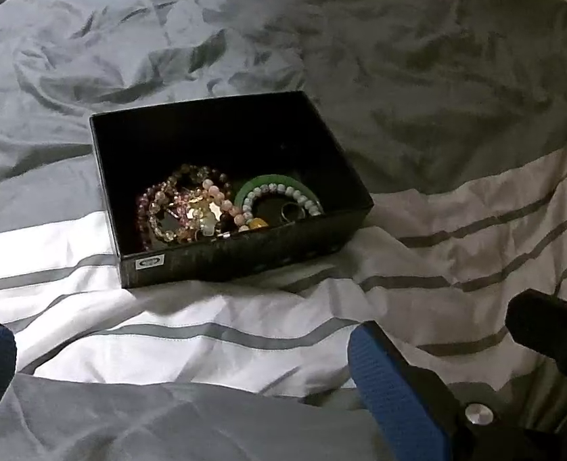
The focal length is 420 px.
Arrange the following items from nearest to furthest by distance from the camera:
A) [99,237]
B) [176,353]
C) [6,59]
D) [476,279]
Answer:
[176,353]
[99,237]
[476,279]
[6,59]

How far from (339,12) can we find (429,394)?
1.951ft

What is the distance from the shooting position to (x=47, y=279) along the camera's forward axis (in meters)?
0.266

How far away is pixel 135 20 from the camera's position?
17.80 inches

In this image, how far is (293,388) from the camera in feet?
0.780

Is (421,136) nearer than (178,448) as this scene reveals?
No

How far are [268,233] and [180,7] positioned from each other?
1.251 ft

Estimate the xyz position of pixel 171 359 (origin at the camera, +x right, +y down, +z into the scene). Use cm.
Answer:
(-6.2, 7.5, 22.6)

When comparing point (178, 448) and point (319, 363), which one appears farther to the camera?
point (319, 363)

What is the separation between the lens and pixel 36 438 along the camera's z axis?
123 mm

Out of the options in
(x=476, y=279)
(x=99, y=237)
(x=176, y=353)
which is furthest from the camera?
(x=476, y=279)

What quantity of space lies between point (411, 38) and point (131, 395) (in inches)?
21.82

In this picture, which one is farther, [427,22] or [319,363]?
[427,22]

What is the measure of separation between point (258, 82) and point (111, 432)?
362 millimetres

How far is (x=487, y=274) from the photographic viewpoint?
352mm

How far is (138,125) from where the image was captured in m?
0.284

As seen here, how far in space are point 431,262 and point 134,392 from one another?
262mm

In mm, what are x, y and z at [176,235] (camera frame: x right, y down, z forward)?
(-77, 4, 297)

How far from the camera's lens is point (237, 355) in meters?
0.251

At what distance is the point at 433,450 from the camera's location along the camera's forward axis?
7.4cm

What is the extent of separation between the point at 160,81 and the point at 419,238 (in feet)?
0.987

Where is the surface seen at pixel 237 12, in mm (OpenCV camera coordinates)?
(-49, -285, 494)

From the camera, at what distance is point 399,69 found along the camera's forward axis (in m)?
0.496
